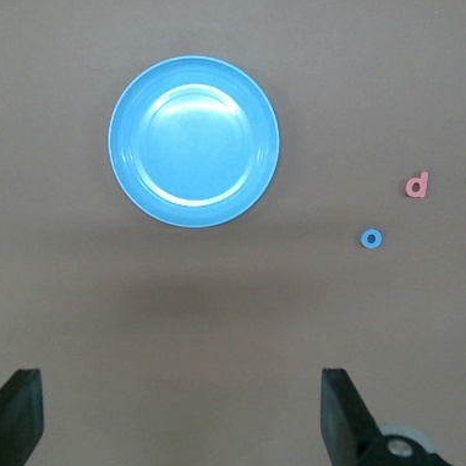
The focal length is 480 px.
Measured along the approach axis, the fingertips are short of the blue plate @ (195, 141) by 16 in.
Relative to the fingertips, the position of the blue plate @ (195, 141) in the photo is higher.
